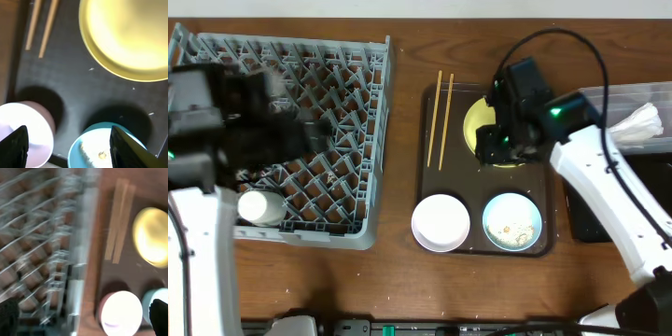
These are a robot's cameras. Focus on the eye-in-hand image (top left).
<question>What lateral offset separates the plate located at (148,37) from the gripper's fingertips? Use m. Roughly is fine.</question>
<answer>Right by 0.12 m</answer>
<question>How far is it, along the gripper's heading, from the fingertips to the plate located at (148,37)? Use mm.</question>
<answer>153 mm</answer>
